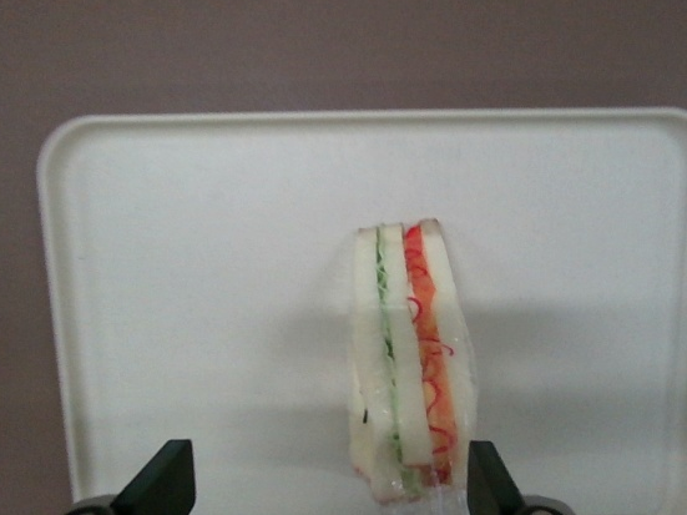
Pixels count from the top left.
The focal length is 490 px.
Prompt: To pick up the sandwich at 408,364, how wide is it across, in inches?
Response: Roughly 2.1 inches.

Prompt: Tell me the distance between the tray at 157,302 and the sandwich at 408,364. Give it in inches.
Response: Roughly 6.5 inches.

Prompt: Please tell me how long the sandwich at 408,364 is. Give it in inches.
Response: Best guess, 5.2 inches.

